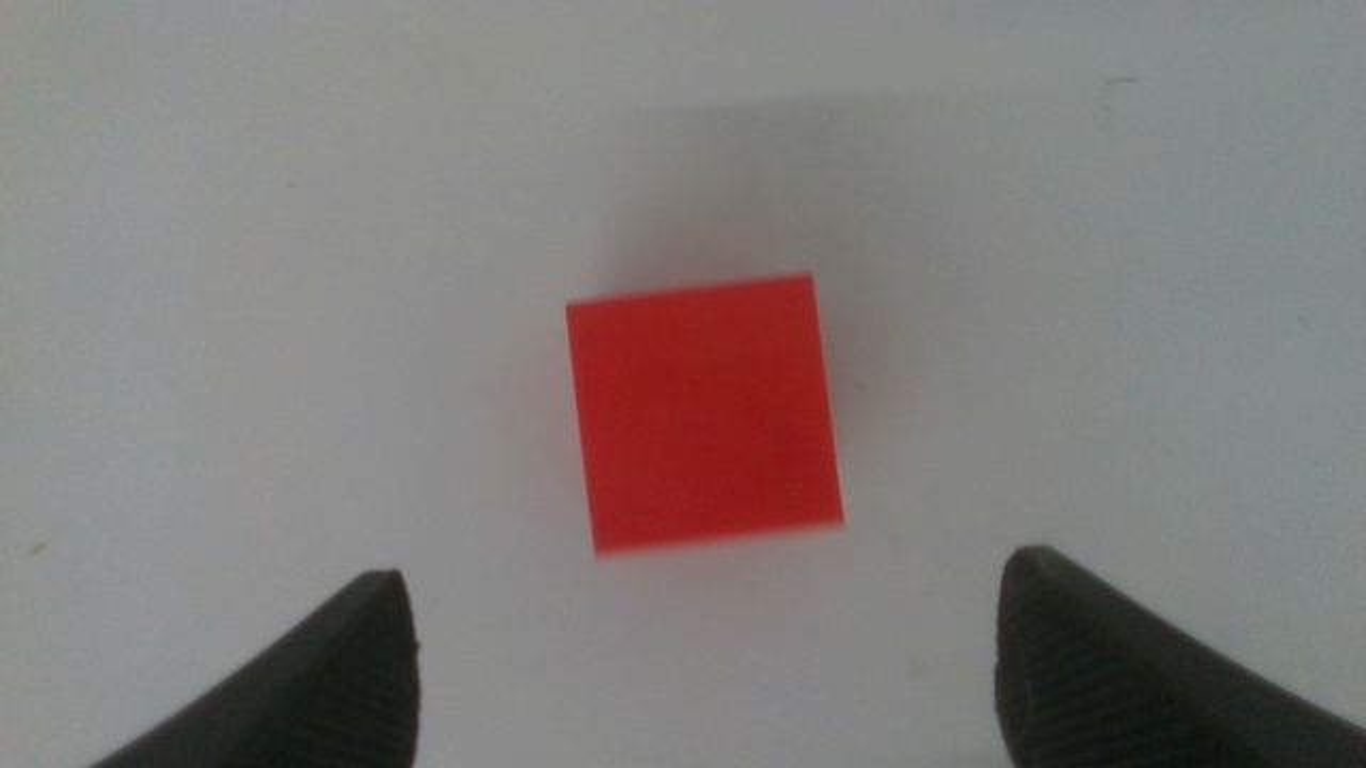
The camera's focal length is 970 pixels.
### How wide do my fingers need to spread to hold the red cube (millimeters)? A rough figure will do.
Roughly 49 mm

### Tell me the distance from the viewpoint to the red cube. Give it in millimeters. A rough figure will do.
Roughly 192 mm

